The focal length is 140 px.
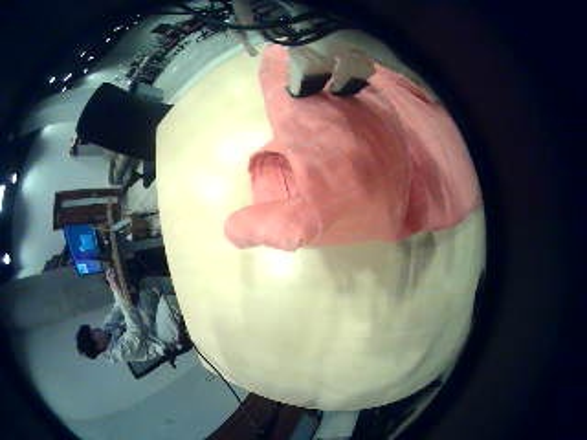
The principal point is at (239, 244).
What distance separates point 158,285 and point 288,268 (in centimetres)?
128.8

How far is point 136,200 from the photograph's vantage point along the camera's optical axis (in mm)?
2378

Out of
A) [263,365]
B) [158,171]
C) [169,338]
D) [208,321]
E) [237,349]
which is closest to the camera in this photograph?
[263,365]

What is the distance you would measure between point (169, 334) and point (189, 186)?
114.7 centimetres

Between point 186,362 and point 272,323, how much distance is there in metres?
2.12

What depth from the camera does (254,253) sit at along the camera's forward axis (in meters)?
0.17

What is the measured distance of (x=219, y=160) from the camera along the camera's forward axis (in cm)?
17.8

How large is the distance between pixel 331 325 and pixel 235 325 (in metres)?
0.15

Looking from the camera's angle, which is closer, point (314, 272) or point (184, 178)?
point (314, 272)

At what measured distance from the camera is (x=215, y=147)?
17.8 centimetres

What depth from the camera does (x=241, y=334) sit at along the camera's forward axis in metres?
0.21

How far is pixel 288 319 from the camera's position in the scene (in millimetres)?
155

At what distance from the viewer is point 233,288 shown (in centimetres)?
20.0

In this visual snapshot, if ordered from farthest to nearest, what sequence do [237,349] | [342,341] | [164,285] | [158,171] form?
[164,285] → [158,171] → [237,349] → [342,341]

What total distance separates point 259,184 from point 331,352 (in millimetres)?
232

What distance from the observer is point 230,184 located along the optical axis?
0.570 ft

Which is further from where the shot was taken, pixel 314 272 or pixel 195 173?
pixel 195 173

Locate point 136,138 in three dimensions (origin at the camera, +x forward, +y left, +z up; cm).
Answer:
(47.0, 52.5, 53.8)

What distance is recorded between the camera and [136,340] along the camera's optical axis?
0.70 metres

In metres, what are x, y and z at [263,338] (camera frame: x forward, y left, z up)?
(0.184, -0.036, -0.146)

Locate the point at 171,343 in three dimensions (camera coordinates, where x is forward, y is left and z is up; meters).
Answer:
(0.900, 0.567, -0.829)

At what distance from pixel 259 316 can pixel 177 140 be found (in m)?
0.37

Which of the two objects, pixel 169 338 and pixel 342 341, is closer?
pixel 342 341
